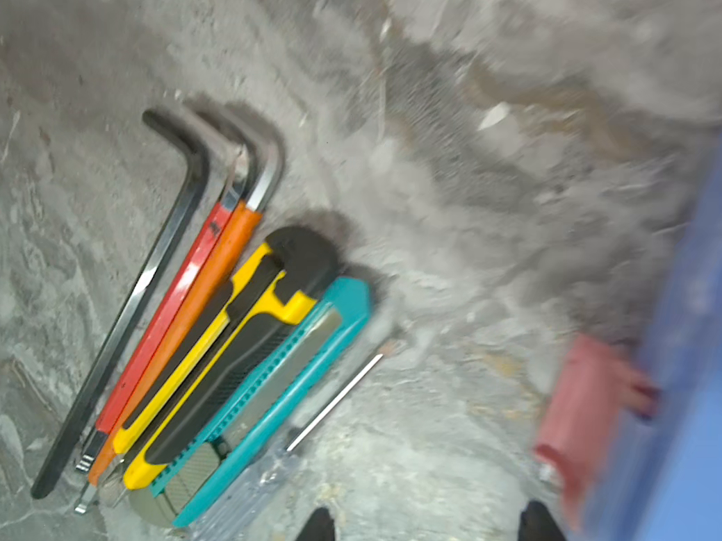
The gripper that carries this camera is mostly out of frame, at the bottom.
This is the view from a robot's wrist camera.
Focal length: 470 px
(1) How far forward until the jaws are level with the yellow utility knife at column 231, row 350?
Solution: 4.1in
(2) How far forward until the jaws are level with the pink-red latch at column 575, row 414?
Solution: 2.7in
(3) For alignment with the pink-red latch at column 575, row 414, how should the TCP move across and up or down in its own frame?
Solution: right: 2.3in / down: 1.4in
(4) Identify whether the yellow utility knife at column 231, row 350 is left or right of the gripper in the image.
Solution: left
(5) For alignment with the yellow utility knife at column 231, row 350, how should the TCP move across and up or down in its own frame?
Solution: left: 3.1in / down: 1.3in
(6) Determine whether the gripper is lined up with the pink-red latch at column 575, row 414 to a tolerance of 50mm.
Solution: no
